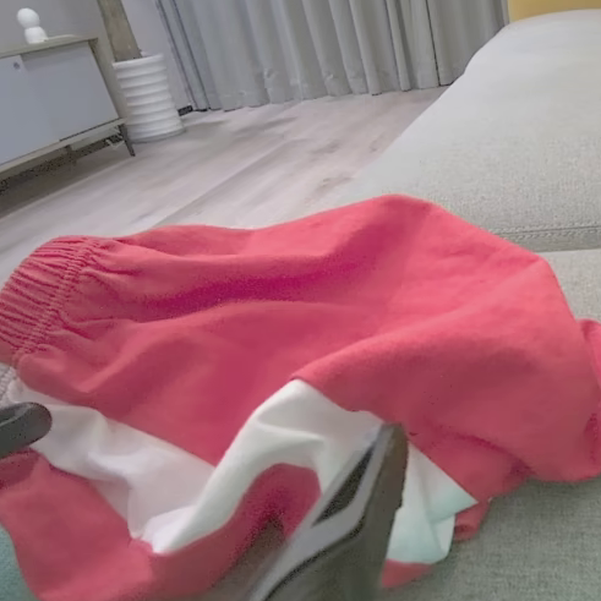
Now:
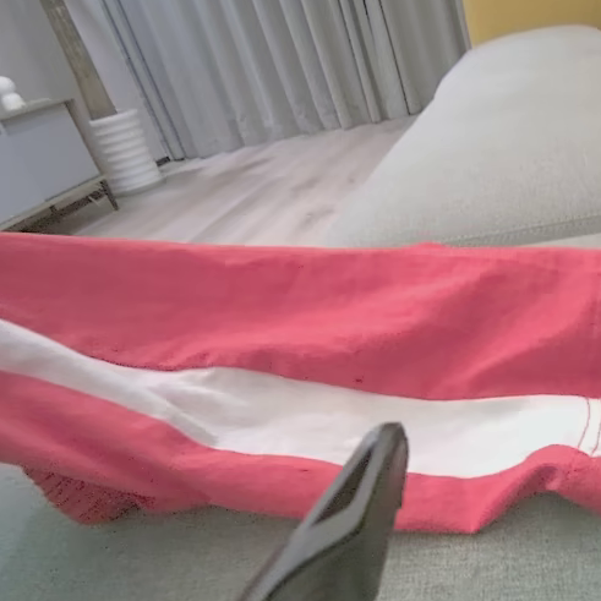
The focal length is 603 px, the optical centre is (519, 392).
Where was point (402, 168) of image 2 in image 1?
[418, 147]
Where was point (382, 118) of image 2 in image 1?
[412, 86]
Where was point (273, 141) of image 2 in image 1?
[299, 100]
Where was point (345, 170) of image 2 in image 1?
[368, 138]
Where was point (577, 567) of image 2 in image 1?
out of view
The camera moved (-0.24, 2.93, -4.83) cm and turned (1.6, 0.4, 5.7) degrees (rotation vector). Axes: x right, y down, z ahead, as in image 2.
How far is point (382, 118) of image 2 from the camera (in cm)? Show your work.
In image 1: (412, 86)
Lens distortion: small
Without the rotation = (412, 86) rotated by (-1.6, -0.4, -5.7) degrees = (380, 119)
Disparity in x = 380 − 382 = -2 px, too small to triangulate
Depth by eye ≈ 353.7 cm
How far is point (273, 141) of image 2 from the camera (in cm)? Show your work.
In image 1: (299, 100)
Lens distortion: small
Without the rotation = (299, 100) rotated by (-1.6, -0.4, -5.7) degrees = (270, 143)
Disparity in x = 270 − 273 = -3 px, too small to triangulate
Depth by eye ≈ 359.4 cm
